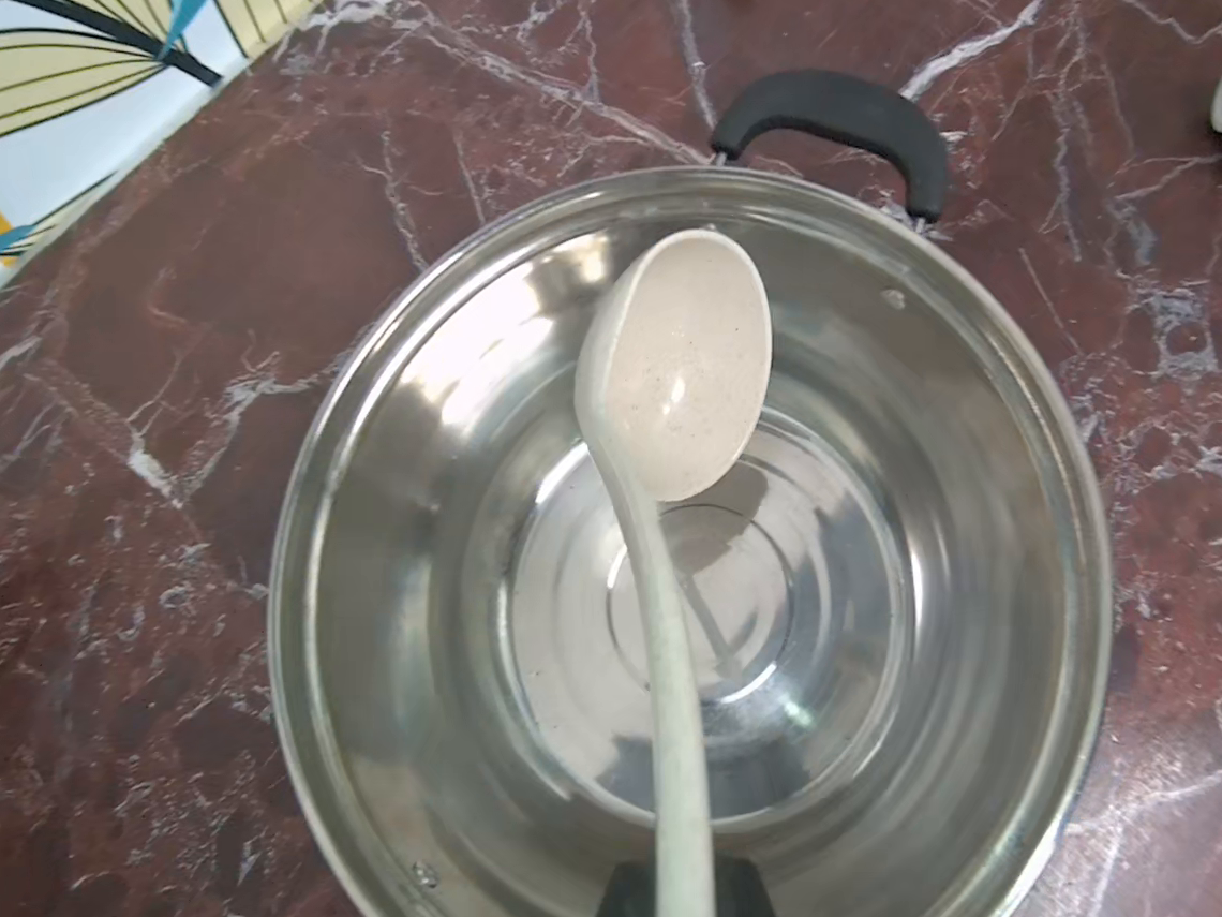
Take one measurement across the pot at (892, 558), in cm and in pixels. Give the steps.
Physical size ≈ 25.7 cm
Edges: (298, 796), (1077, 432)
Size in pixels = √((1077 − 298)² + (796 − 432)²) = 860 px
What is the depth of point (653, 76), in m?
0.418
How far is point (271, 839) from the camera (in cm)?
32.7
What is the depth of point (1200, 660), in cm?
31.2
